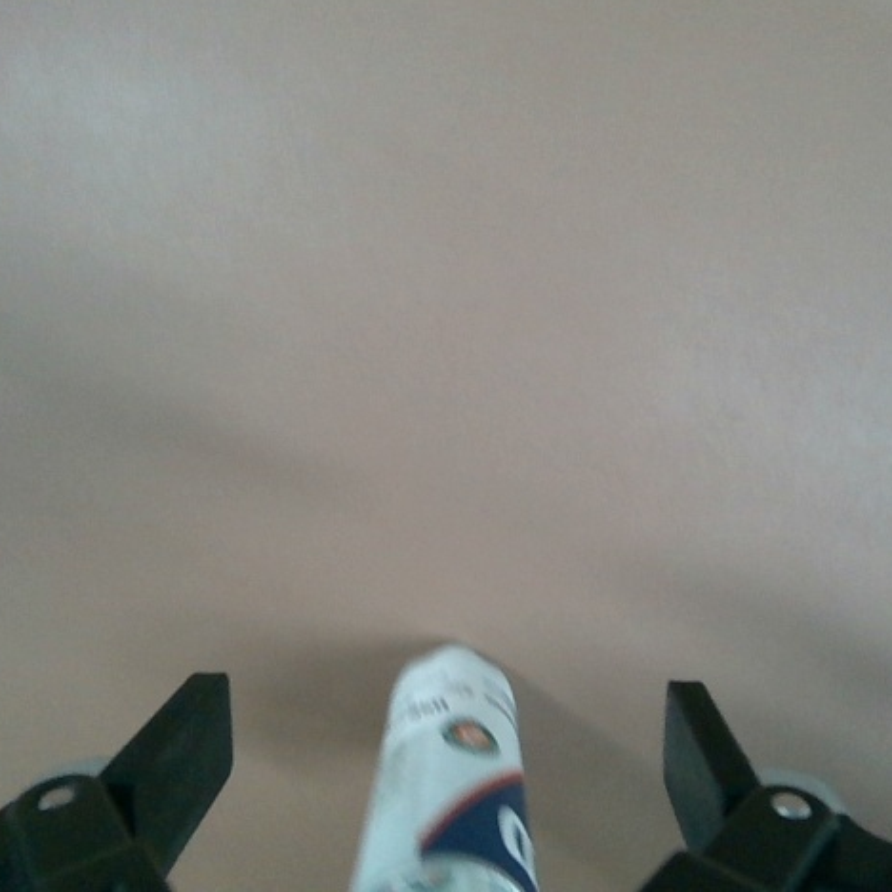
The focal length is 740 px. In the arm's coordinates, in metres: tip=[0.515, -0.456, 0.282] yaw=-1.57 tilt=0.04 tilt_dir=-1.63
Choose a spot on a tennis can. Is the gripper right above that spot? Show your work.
Tennis can: at (448, 778)
Spot straight below the gripper: (460, 502)
Gap right in the image ≈ -0.006 m
Gap up in the image ≈ -0.098 m
Image right, in the arm's axes = (cos(yaw), sin(yaw)) = (cos(-1.57), sin(-1.57)) = (0.001, -1.000)
Image up, in the arm's axes = (-sin(yaw), cos(yaw)) = (1.000, 0.001)
Move = gap right × image right + gap up × image up = -0.006 × (0.001, -1.000) + (-0.098) × (1.000, 0.001) = (-0.098, 0.006) m
Goal = tip + move = (0.515, -0.456) + (-0.098, 0.006) = (0.417, -0.450) m
Length of the move = √((-0.098)² + 0.006²) = 0.098 m
Lined up (within 0.02 m)? 0.098 ≥ 0.02, so no
